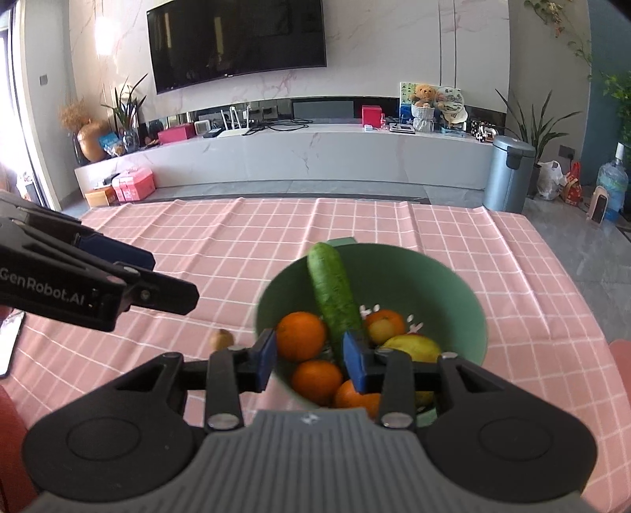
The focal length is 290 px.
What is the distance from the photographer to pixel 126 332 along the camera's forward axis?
32.7cm

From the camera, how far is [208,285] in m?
0.396

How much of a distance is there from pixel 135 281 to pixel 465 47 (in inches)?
80.09

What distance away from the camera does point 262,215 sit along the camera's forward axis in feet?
1.807

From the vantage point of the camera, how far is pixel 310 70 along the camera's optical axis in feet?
5.067

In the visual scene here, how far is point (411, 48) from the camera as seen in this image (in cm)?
134.2

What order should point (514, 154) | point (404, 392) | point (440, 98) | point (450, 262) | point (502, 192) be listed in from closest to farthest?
point (404, 392)
point (450, 262)
point (514, 154)
point (502, 192)
point (440, 98)

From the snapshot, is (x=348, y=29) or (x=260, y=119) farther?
(x=260, y=119)

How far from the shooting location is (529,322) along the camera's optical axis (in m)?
0.294

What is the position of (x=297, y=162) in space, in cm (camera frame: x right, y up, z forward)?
(-8.2, 61.9, 168.6)

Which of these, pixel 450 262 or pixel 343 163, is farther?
pixel 343 163

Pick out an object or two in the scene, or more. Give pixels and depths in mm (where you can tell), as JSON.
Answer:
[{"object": "cucumber", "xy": [333, 290], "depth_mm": 258}, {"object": "green colander bowl", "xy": [442, 272], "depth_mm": 271}, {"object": "phone", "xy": [9, 347]}]

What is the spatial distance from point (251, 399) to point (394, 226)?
1.190 ft

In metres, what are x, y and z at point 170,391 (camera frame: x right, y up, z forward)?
(-0.036, -0.032, 0.064)

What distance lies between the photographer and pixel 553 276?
0.355 metres

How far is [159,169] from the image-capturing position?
1833mm

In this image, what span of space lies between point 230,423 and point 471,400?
0.056m

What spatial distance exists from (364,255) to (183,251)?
1.042ft
